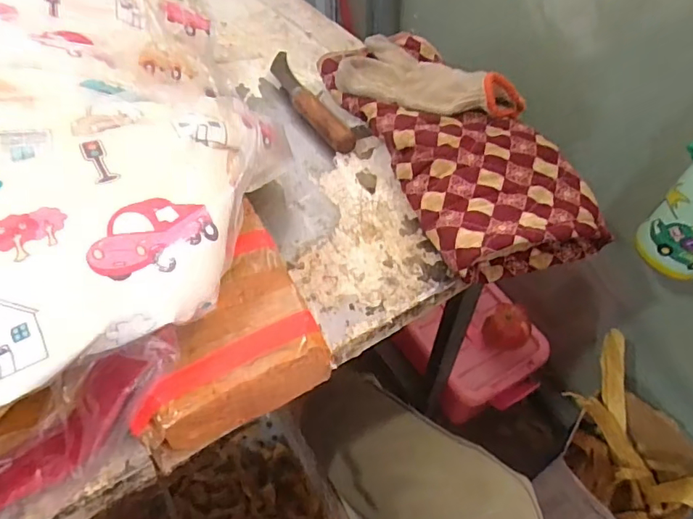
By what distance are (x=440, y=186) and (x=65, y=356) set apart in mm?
306

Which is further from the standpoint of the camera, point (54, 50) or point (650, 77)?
point (650, 77)

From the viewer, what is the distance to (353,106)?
533 mm

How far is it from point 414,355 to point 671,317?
1.253 ft

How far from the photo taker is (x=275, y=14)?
2.347ft

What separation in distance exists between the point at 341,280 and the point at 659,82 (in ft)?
1.514

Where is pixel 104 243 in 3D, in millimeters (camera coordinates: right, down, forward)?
(-133, -9, 289)

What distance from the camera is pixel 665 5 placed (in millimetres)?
582

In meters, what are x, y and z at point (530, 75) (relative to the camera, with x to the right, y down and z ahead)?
(0.274, -0.276, 0.756)

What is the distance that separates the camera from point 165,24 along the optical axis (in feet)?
1.793

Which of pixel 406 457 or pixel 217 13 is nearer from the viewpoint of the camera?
pixel 406 457

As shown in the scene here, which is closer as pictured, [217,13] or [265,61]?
[265,61]

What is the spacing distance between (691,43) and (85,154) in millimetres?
610

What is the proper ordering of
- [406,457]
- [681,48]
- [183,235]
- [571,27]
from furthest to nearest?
1. [571,27]
2. [681,48]
3. [406,457]
4. [183,235]

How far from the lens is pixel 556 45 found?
2.351 ft

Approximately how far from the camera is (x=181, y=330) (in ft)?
1.089

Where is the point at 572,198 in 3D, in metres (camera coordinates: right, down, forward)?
(0.193, -0.052, 0.431)

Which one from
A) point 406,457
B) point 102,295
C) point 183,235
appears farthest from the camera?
point 406,457

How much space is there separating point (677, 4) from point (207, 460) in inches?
35.56

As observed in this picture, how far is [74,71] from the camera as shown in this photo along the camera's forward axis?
1.399 ft

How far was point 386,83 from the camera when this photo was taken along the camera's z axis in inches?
21.87

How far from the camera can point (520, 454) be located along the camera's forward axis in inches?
33.50

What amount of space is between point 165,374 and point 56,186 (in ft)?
0.417
